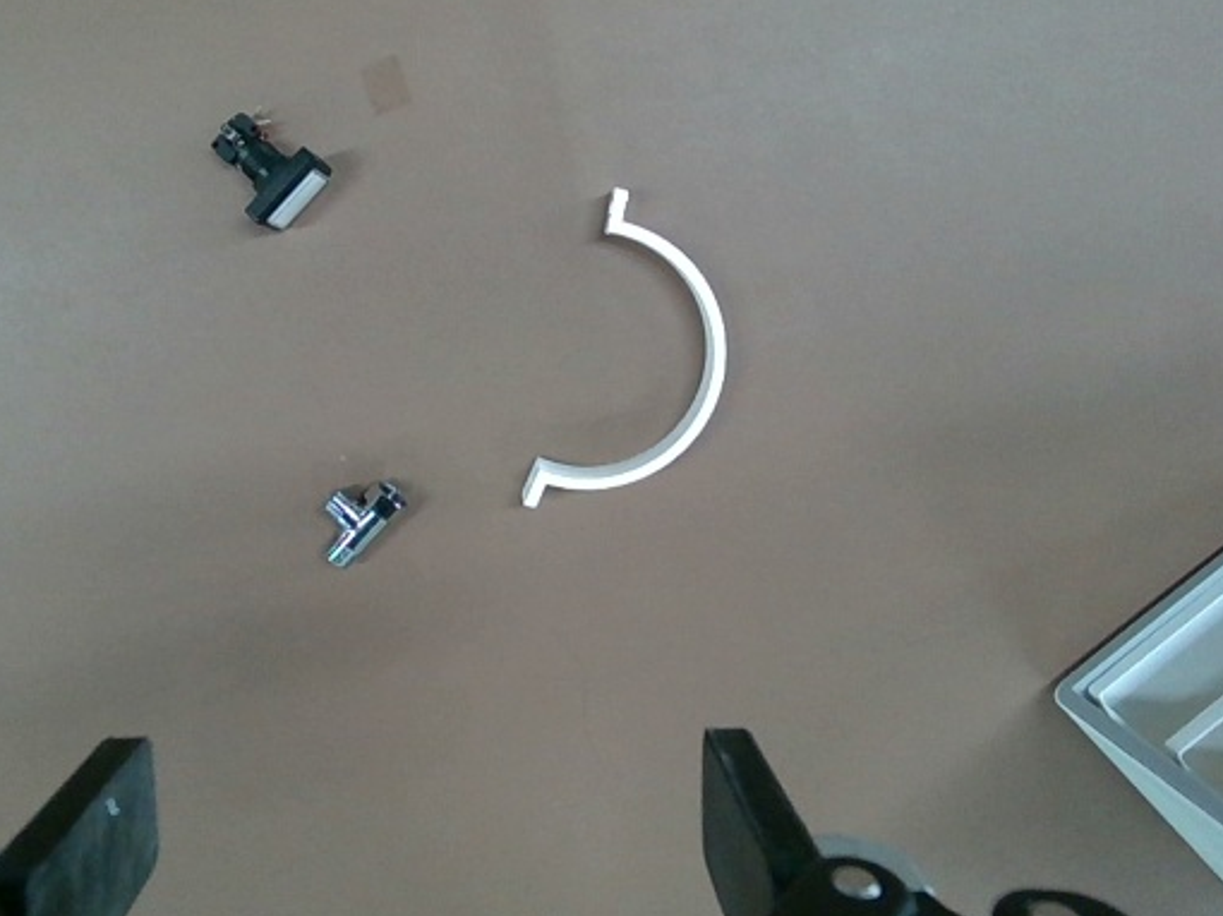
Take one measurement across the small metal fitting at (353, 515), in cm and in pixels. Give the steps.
Actual size ≈ 3.7 cm
Endpoints: (332, 494), (375, 536)
Size in pixels = √((375 - 332)² + (536 - 494)²) = 60 px
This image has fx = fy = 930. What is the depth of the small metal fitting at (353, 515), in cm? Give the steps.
Depth = focal length · actual size / size in pixels = 930 · 3.7 / 60 = 57.4 cm
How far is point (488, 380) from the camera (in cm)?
56.9
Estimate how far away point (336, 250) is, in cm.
55.9
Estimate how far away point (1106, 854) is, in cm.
60.8
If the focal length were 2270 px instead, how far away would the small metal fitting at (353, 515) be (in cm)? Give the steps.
Depth = focal length · actual size / size in pixels = 2270 · 3.7 / 60 = 140.0 cm
